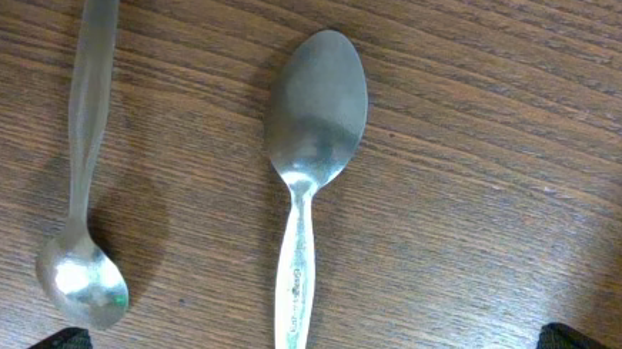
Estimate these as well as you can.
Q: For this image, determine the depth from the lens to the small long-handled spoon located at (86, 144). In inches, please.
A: approximately 5.1 inches
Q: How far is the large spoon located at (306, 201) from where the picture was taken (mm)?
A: approximately 133 millimeters
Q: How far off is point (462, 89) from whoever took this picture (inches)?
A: approximately 5.4 inches
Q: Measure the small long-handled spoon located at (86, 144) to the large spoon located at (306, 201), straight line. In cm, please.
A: approximately 6.3 centimeters
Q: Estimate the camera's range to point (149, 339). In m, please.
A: approximately 0.156 meters
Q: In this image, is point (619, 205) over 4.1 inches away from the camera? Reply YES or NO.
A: YES
